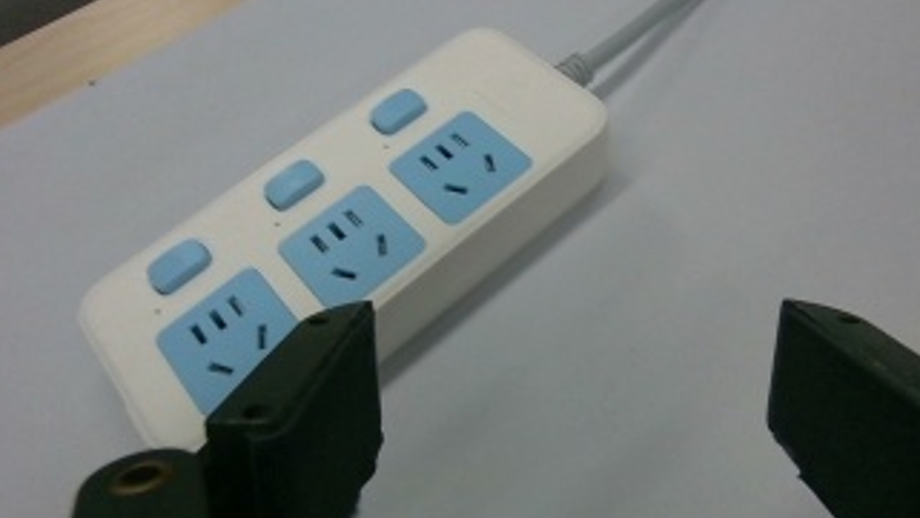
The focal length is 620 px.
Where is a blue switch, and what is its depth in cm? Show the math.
Position in the image: (184, 261)
Edge pixels: (151, 285), (204, 246)
Span in the image = sqrt((204 - 151)**2 + (285 - 246)**2) = 66 px
Physical span ~ 1.9 cm
Depth = focal length * physical span / span in the image = 620 * 1.9 / 66 = 17.8 cm
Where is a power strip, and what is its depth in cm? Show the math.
Position in the image: (385, 213)
Edge pixels: (123, 395), (583, 89)
Span in the image = sqrt((583 - 123)**2 + (395 - 89)**2) = 552 px
Physical span ~ 16.4 cm
Depth = focal length * physical span / span in the image = 620 * 16.4 / 552 = 18.4 cm
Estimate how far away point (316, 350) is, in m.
0.08
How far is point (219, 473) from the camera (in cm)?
6.7
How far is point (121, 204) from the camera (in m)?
0.24
